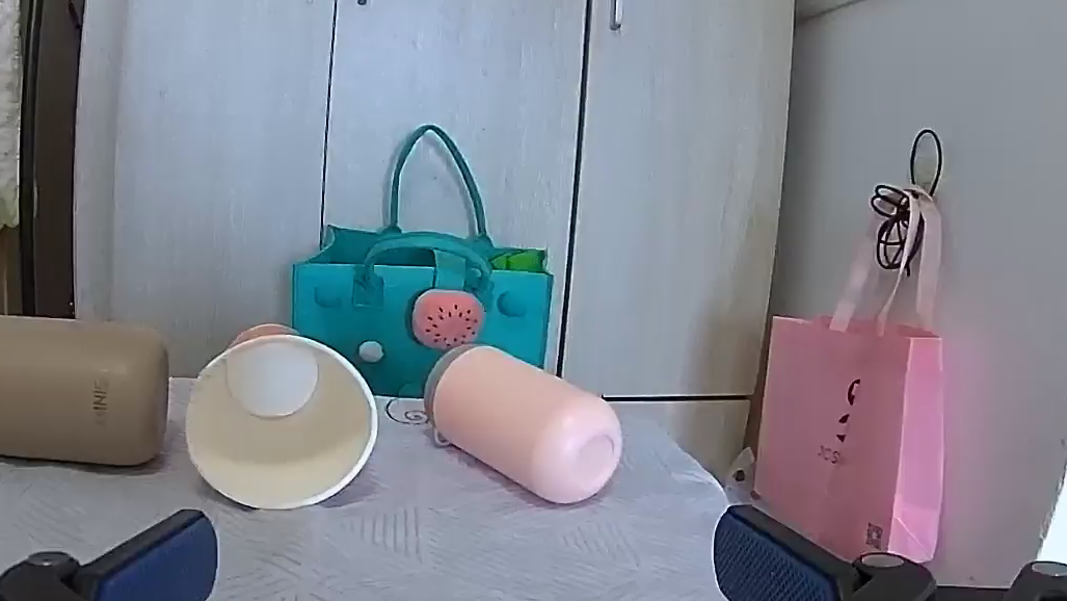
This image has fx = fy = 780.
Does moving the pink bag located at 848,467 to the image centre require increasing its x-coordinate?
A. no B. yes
A
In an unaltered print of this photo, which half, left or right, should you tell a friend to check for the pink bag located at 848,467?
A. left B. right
B
